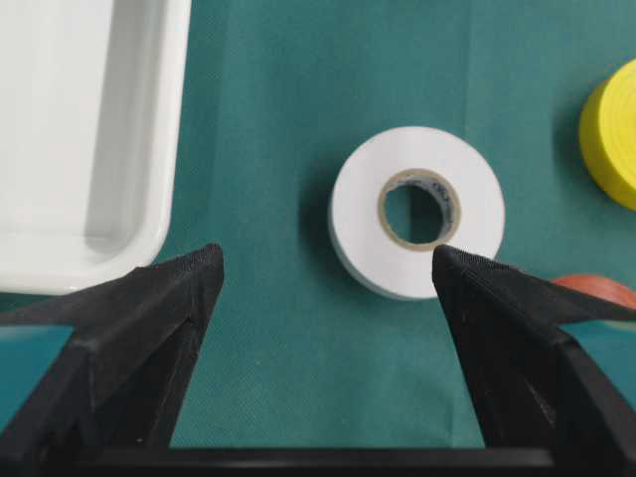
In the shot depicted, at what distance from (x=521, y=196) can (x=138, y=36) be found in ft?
0.628

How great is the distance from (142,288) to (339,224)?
0.493 feet

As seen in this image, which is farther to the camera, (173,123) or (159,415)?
(173,123)

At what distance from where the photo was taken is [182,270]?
0.138m

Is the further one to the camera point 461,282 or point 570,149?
point 570,149

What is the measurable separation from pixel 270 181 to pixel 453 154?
82 mm

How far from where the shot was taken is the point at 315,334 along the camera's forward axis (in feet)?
0.898

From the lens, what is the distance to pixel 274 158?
0.286 metres

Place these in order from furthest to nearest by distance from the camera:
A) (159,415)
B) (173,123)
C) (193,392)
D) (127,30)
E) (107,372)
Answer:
(127,30), (193,392), (173,123), (159,415), (107,372)

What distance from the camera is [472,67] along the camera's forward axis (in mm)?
305

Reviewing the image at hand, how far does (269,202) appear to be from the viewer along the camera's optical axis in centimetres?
28.2

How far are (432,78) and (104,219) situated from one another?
165 millimetres

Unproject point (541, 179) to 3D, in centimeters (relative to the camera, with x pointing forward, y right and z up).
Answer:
(29.8, 11.1, 2.6)

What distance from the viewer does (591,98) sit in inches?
11.82

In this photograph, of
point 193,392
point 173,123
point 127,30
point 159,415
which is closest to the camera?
point 159,415

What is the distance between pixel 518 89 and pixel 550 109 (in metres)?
0.018

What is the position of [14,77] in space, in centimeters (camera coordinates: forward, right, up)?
(28.1, -13.0, 7.0)

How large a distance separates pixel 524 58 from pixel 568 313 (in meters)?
0.237

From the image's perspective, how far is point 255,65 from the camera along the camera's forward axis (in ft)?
0.963

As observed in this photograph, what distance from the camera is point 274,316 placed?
273 mm

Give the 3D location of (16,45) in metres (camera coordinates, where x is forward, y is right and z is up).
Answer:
(0.284, -0.131, 0.085)

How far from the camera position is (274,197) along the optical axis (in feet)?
0.929

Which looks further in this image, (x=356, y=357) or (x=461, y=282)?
(x=356, y=357)
